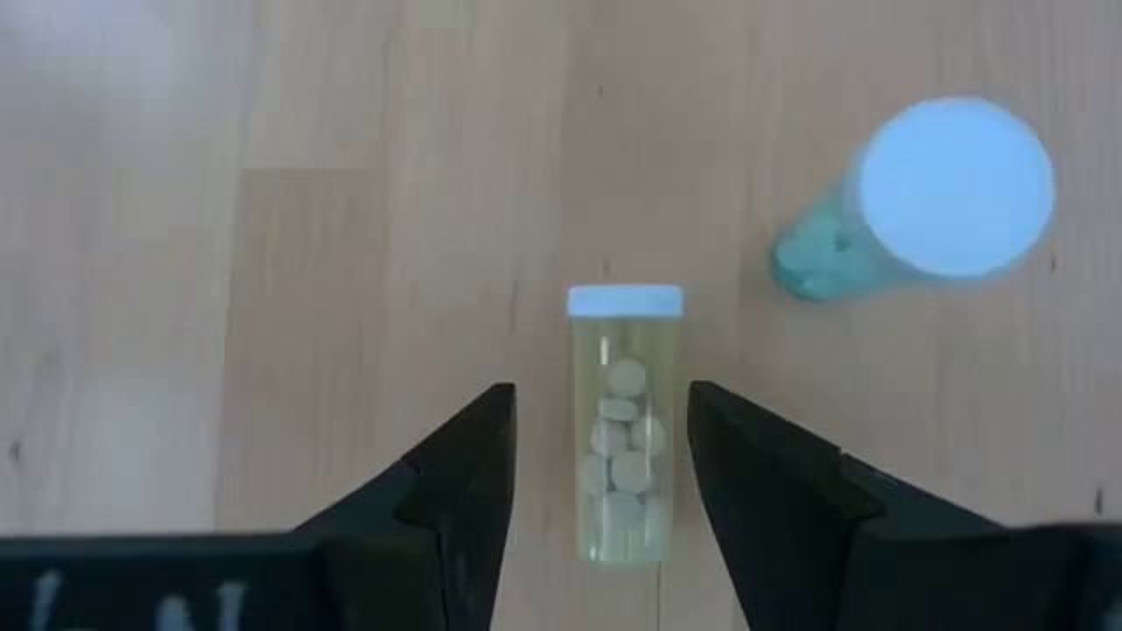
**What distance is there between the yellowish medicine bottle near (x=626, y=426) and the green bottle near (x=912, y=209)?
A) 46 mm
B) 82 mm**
B)

